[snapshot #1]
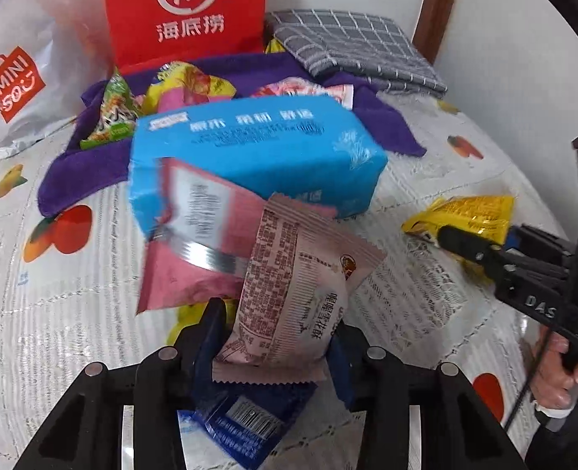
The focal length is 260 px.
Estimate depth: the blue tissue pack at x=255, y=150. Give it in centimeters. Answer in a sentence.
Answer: The camera's distance to the blue tissue pack at x=255, y=150 comes out to 13.0 cm.
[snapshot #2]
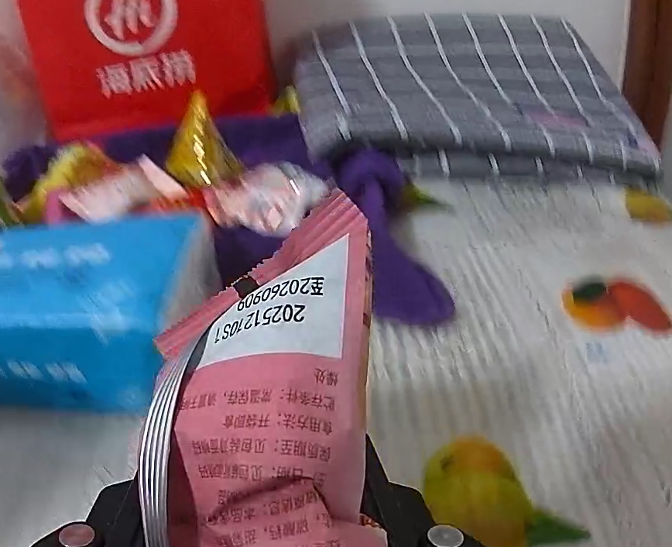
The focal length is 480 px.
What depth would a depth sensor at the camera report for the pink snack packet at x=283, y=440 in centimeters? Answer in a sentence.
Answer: From the viewpoint of this photo, the pink snack packet at x=283, y=440 is 7.2 cm away.
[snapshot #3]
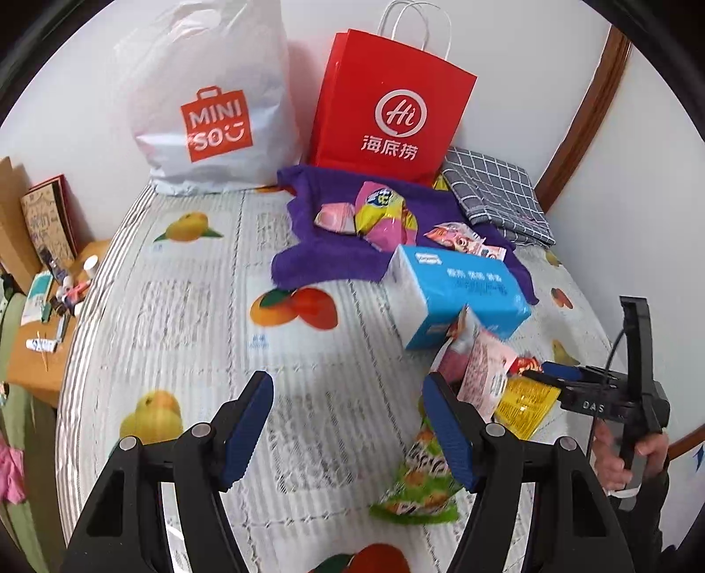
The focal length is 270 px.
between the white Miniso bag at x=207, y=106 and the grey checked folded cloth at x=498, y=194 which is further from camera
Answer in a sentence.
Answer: Ranking the white Miniso bag at x=207, y=106 and the grey checked folded cloth at x=498, y=194 by depth, the farther comes out as the grey checked folded cloth.
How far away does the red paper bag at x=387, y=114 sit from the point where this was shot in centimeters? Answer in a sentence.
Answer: In this image, the depth of the red paper bag at x=387, y=114 is roughly 33.5 cm.
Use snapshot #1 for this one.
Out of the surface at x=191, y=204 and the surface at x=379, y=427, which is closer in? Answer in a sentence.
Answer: Checking the surface at x=191, y=204 against the surface at x=379, y=427, the one with less depth is the surface at x=379, y=427.
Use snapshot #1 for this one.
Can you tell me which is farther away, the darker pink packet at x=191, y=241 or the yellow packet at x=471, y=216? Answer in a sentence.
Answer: Of the darker pink packet at x=191, y=241 and the yellow packet at x=471, y=216, the one sitting further away is the yellow packet.
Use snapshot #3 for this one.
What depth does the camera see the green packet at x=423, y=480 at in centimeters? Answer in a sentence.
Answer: Seen from the camera, the green packet at x=423, y=480 lies at a depth of 14.4 cm.
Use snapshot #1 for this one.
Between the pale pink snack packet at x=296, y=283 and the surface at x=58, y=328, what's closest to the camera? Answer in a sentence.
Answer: Comparing the pale pink snack packet at x=296, y=283 with the surface at x=58, y=328, the nearer to the camera is the pale pink snack packet at x=296, y=283.
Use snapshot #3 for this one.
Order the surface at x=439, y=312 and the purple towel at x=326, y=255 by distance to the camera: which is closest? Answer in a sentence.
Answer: Out of the surface at x=439, y=312 and the purple towel at x=326, y=255, closest to the camera is the surface at x=439, y=312.
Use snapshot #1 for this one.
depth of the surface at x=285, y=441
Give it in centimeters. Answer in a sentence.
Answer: Relative to the camera, the surface at x=285, y=441 sits at a depth of 9.7 cm.
